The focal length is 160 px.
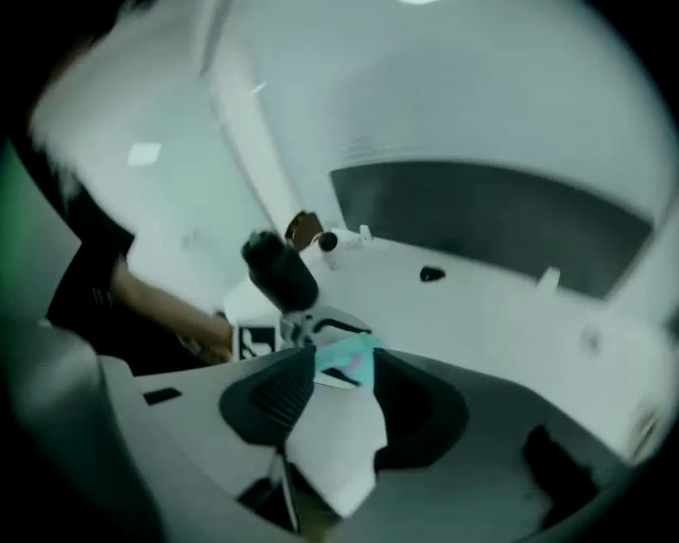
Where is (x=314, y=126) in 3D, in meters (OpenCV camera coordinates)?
(-0.088, -0.478, 0.422)

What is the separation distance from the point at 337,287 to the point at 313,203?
494 mm

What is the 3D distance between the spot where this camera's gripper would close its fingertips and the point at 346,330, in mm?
144

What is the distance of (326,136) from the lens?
42.5cm

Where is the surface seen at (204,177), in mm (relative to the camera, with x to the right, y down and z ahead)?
(-1246, -851, 1071)

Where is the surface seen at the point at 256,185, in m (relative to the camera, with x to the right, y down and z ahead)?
(-0.837, -0.848, 1.364)

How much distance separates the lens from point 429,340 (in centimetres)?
26.2

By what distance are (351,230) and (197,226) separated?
1.605 meters

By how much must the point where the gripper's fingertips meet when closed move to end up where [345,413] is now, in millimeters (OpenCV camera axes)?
(14, 193, 117)

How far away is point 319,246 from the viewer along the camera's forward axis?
0.477m

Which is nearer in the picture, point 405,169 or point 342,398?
point 342,398

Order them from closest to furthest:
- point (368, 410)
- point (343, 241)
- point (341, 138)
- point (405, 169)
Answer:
point (368, 410) < point (405, 169) < point (341, 138) < point (343, 241)

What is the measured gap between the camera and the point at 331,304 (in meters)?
0.410

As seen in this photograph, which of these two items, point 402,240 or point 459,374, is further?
point 402,240

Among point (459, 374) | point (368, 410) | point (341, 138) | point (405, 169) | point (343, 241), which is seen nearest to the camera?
point (459, 374)

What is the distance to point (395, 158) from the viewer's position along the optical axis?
13.46 inches

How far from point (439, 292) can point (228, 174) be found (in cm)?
179.2

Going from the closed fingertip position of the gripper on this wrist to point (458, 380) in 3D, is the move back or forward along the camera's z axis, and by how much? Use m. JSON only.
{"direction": "back", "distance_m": 0.049}

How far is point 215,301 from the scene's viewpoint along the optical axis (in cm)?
161.5

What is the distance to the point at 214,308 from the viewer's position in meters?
1.628

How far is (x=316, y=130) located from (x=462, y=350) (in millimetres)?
703

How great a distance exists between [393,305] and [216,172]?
1.761m

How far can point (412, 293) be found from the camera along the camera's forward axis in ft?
1.140

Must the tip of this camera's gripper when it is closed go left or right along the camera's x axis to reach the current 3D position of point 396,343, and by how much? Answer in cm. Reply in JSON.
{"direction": "right", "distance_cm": 11.3}

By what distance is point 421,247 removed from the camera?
0.427m

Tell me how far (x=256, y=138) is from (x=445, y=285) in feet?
5.992

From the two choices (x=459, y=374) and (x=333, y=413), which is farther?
(x=333, y=413)
